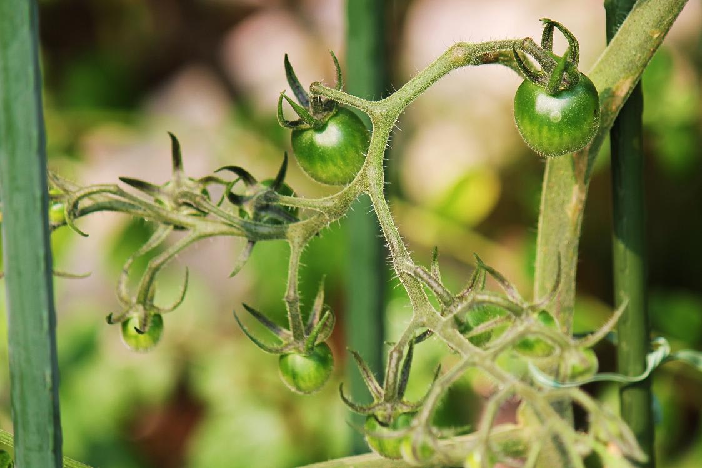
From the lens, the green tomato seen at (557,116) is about 28 cm away.
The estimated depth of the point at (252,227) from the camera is 31 cm.
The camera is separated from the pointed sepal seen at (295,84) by 31 cm.
